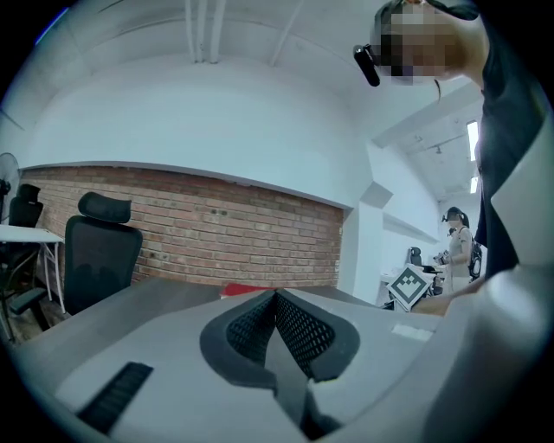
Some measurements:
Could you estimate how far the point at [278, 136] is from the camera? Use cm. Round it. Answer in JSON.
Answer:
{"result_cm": 95}
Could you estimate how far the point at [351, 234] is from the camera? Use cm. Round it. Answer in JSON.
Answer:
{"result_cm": 113}
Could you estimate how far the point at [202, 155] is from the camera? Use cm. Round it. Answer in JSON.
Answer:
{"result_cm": 75}
